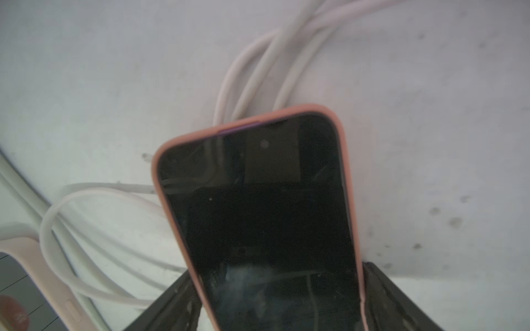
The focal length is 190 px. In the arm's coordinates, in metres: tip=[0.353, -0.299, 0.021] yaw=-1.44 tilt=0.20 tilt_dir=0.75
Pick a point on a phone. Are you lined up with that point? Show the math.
Phone: at (299, 268)
Where the gripper would land: (272, 270)
Gap right in the image ≈ 0.012 m
Gap up in the image ≈ 0.016 m
Image right, in the arm's axes = (cos(yaw), sin(yaw)) = (cos(-1.44), sin(-1.44)) = (0.130, -0.991)
Image up, in the arm's axes = (-sin(yaw), cos(yaw)) = (0.991, 0.130)
Move = gap right × image right + gap up × image up = 0.012 × (0.130, -0.991) + 0.016 × (0.991, 0.130) = (0.017, -0.010) m
Goal = tip + move = (0.353, -0.299) + (0.017, -0.010) = (0.370, -0.309) m
Length of the move = √(0.017² + (-0.010)²) = 0.01972 m
Lined up (within 0.02 m)? 0.01972 < 0.02, so yes
